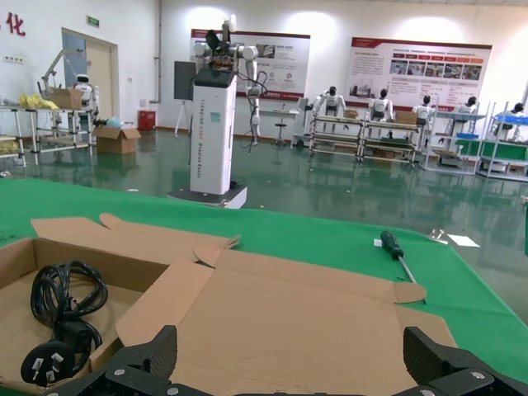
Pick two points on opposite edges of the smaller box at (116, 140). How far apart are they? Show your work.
Physical span ≈ 59.5 cm
Opposite edges: (97, 139), (136, 141)
Apparent span = √((136 - 97)² + (141 - 139)²) = 39 px
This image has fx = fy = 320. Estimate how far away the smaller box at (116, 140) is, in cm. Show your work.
Distance from the camera = focal length · physical span / apparent span = 320 · 59.5 / 39 = 488.2 cm
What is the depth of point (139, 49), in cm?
671.0
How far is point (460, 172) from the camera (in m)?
5.581
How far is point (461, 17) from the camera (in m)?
5.872
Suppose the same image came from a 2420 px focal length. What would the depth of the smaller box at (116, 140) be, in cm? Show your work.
Distance from the camera = focal length · physical span / apparent span = 2420 · 59.5 / 39 = 3692.1 cm
